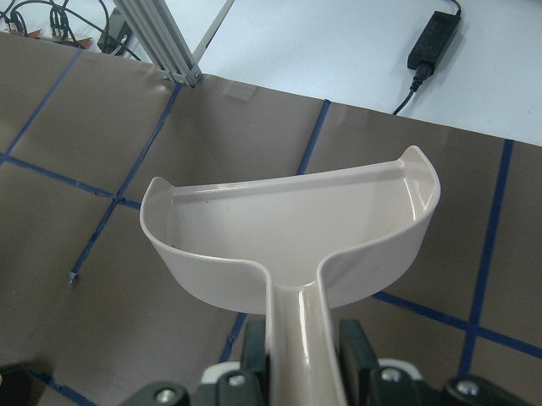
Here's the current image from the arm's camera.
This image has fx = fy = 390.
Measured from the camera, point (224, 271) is 7 inches away.
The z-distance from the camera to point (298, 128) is 22 inches.
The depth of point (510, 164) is 18 inches.
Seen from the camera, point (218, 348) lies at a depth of 18 inches.
